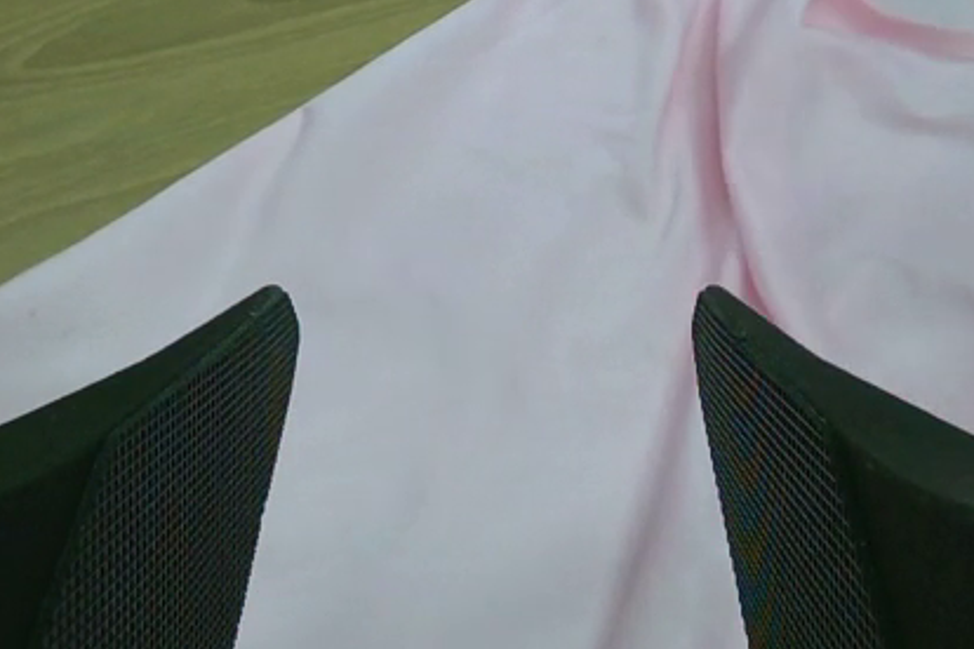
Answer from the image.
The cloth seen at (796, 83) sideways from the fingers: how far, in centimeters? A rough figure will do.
13 cm to the right

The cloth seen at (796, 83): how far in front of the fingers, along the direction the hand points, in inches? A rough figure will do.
approx. 9 in

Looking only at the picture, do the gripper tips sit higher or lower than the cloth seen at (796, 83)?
lower

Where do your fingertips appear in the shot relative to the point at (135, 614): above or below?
above

